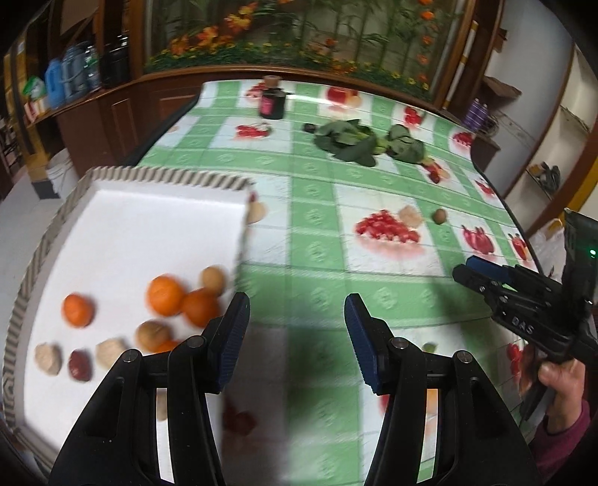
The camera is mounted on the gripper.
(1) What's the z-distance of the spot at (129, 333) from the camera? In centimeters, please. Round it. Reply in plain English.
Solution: From the lens, the spot at (129, 333) is about 14 cm away.
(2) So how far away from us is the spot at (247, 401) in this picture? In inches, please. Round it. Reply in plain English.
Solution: From the viewpoint of this photo, the spot at (247, 401) is 5 in away.
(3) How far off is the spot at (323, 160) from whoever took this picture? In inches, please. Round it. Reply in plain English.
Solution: In camera coordinates, the spot at (323, 160) has a depth of 14 in.
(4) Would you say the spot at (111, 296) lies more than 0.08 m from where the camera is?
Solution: yep
